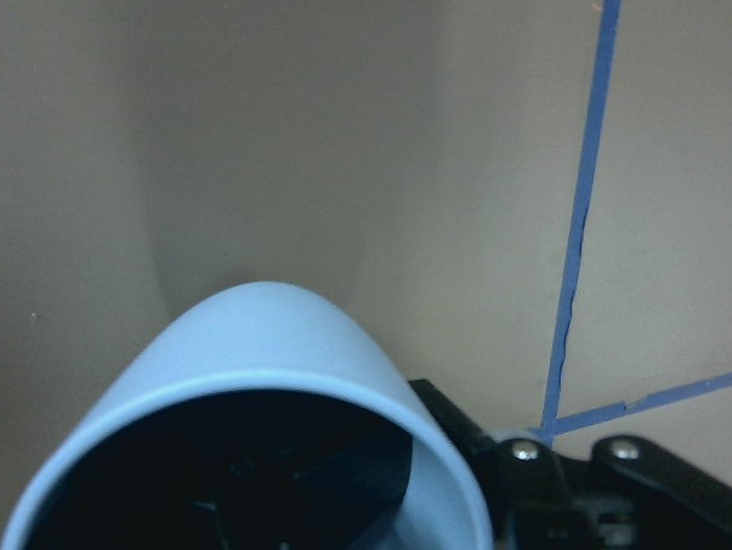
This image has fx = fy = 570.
Let me check the distance from pixel (416, 58) to pixel (436, 102). [inches]
0.7in
camera to pixel (637, 194) distance pls
[inches]
10.5in
Who's farther from the camera here, pixel (543, 349) or pixel (324, 310)?
Pixel (543, 349)
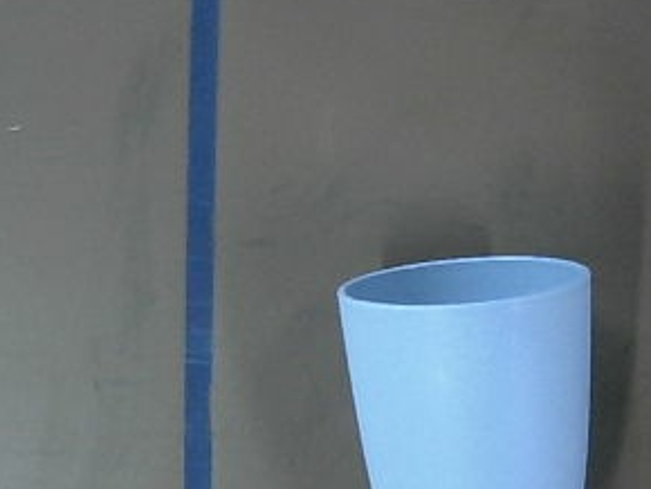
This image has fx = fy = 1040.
Let me check the distance from pixel (452, 263) to pixel (79, 290). [inches]
5.2in
camera to pixel (562, 306) distance pls
[inches]
11.9in
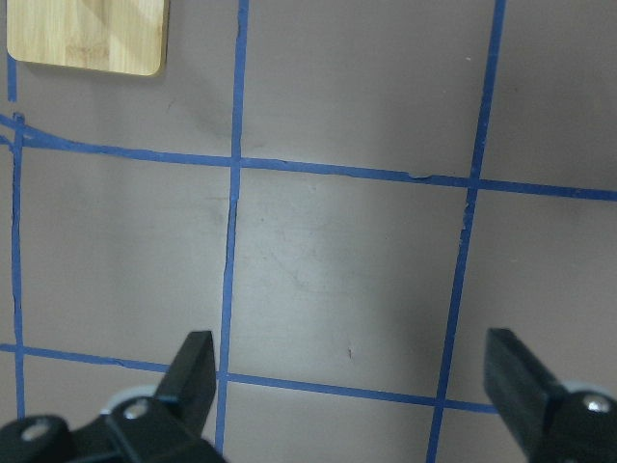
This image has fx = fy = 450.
Let me check the distance from pixel (537, 446) to pixel (480, 416). [inches]
17.4in
camera to pixel (321, 281) distance pls
[inches]
18.5in
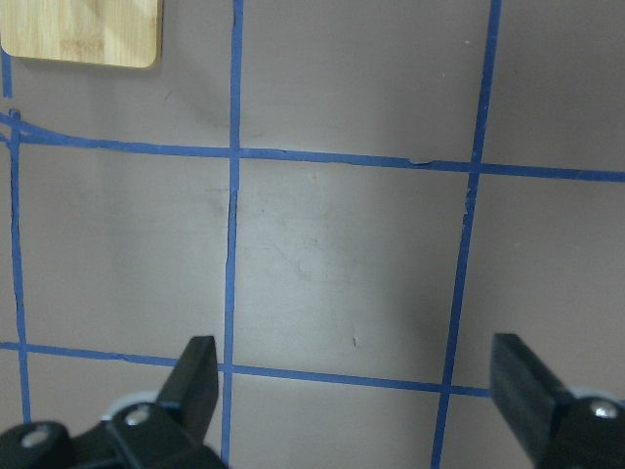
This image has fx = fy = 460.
Let me check the distance from pixel (377, 362) to pixel (596, 204). [inches]
10.6in
camera to pixel (583, 391) distance pls
[inches]
18.9in
